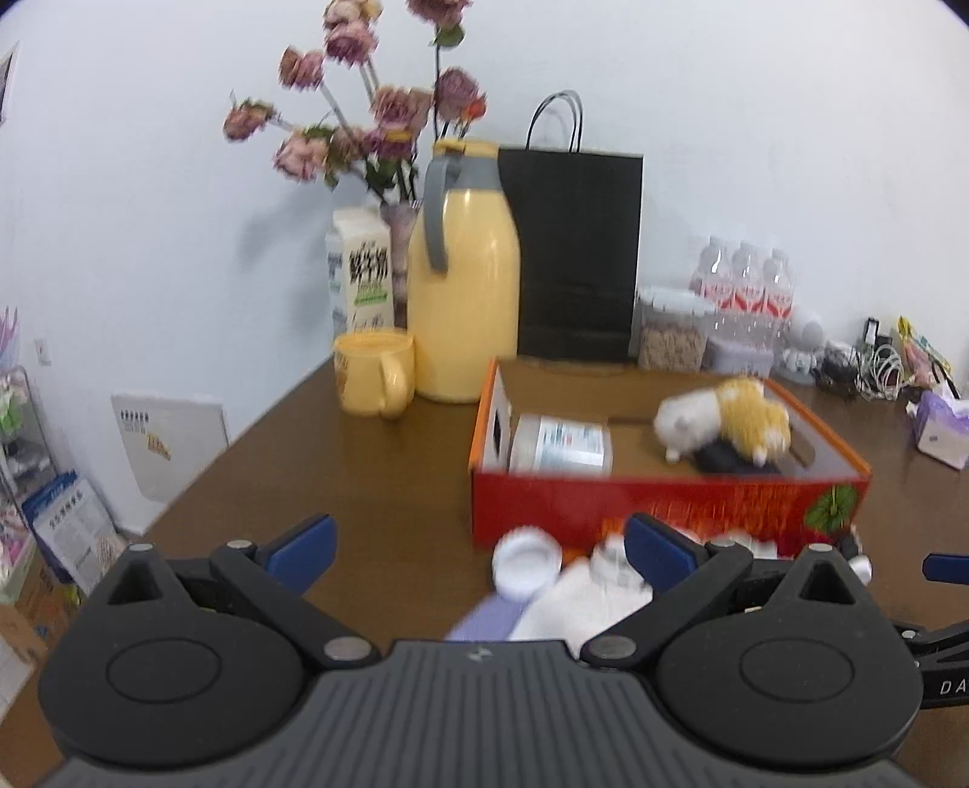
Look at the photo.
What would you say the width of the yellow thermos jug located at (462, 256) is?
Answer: about 0.132 meters
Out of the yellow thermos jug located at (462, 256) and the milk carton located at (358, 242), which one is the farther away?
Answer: the milk carton
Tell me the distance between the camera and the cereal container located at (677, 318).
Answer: about 0.598 meters
